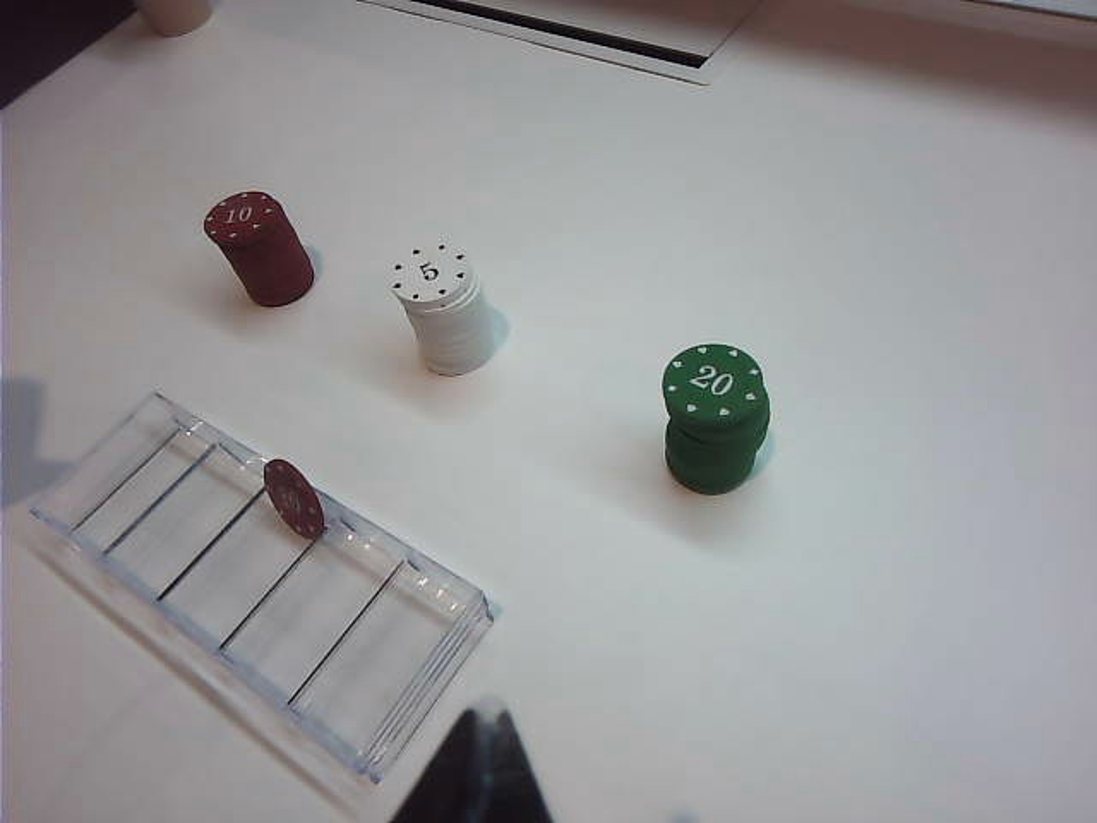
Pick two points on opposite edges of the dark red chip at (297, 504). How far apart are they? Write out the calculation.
Actual size ~ 3.9 cm
Opposite edges: (269, 461), (319, 536)
Size in pixels = sqrt((319 - 269)**2 + (536 - 461)**2) = 90 px
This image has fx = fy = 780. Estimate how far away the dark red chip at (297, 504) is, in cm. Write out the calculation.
Distance from the camera = focal length * actual size / size in pixels = 780 * 3.9 / 90 = 33.8 cm
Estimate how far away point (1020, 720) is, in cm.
26.8
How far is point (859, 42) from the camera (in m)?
0.515
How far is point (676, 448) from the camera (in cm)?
32.5
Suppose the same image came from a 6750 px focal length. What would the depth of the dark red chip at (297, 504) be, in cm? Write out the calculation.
Distance from the camera = focal length * actual size / size in pixels = 6750 * 3.9 / 90 = 292.5 cm
